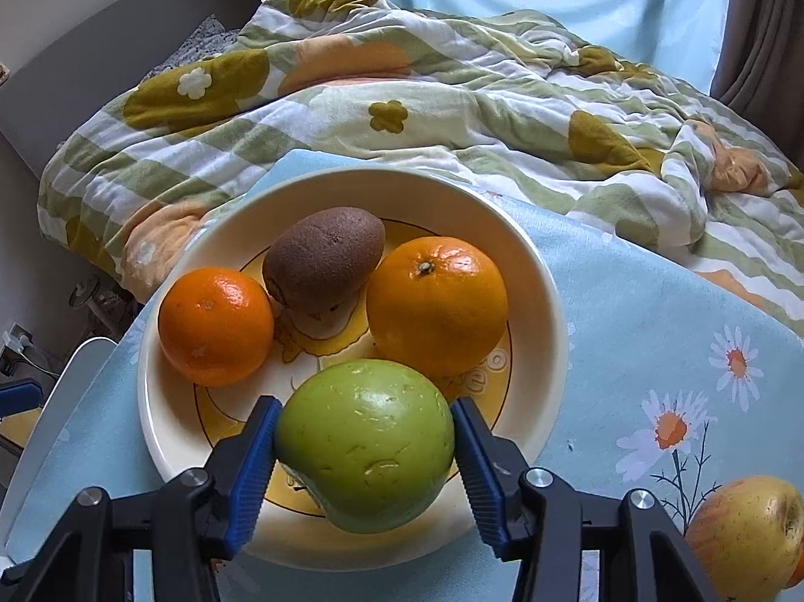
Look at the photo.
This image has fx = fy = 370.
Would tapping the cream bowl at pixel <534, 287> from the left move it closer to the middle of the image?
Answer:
No
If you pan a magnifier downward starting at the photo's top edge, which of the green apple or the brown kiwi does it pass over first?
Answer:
The brown kiwi
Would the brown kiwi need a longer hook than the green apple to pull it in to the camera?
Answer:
Yes
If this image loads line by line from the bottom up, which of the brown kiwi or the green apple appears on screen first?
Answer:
The green apple
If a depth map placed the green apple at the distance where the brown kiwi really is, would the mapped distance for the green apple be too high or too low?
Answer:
Too high
